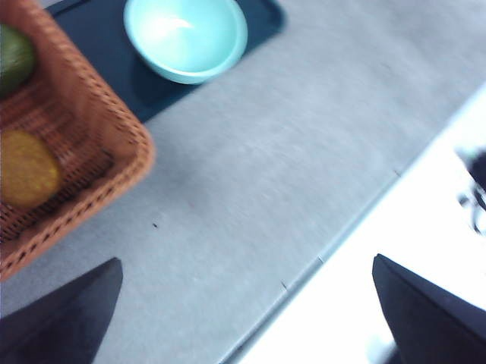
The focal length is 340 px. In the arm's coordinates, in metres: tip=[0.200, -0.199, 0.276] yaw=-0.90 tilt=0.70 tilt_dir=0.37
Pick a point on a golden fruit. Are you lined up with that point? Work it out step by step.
Golden fruit: at (27, 168)
Spot straight below the gripper: (192, 282)
Error right in the picture ~ -0.147 m
Error up in the picture ~ 0.093 m
Picture right, in the arm's axes = (cos(yaw), sin(yaw)) = (cos(-0.90), sin(-0.90)) = (0.622, -0.783)
Picture up, in the arm's axes = (-sin(yaw), cos(yaw)) = (0.783, 0.622)
Move = error right * picture right + error up * picture up = -0.147 * (0.622, -0.783) + 0.093 * (0.783, 0.622) = (-0.019, 0.173) m
Target = tip + move = (0.200, -0.199) + (-0.019, 0.173) = (0.181, -0.026) m
Distance to move = sqrt((-0.019)**2 + 0.173**2) = 0.174 m
Lined up (within 0.02 m)? 0.174 >= 0.02, so no
